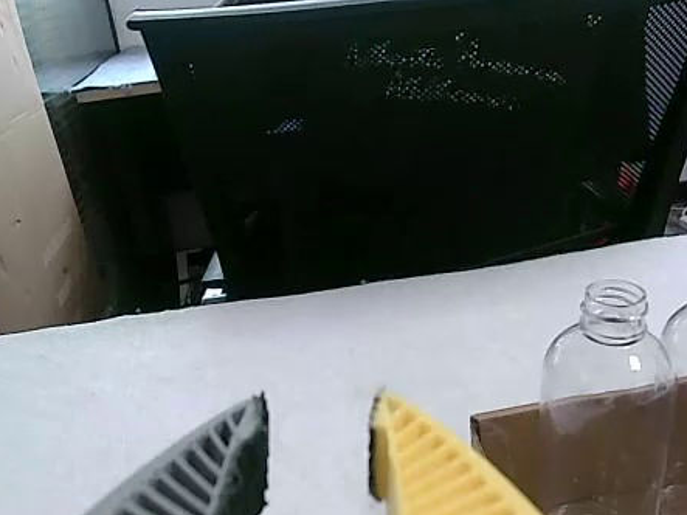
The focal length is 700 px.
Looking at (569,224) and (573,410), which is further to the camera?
(569,224)

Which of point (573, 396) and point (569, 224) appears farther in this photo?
point (569, 224)

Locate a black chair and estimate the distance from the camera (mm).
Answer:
(444, 104), 551 mm

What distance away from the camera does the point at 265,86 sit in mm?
540

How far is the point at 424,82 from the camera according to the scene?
0.534 m

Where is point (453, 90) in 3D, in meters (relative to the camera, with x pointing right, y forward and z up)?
(0.084, 0.541, 0.127)

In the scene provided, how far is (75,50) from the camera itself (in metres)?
1.615

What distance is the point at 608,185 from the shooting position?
0.656 meters

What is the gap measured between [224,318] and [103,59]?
5.122 ft

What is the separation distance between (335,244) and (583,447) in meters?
0.430

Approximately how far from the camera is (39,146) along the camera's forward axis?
127.4 centimetres

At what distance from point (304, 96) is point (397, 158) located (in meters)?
0.097

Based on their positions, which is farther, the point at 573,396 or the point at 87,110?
the point at 87,110

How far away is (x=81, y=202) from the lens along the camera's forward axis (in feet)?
4.713

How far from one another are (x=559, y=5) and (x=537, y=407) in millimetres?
325

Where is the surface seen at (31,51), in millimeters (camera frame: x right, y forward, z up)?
(-613, 1370, 404)

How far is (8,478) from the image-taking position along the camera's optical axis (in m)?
0.346

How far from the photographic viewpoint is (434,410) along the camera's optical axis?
0.358 meters
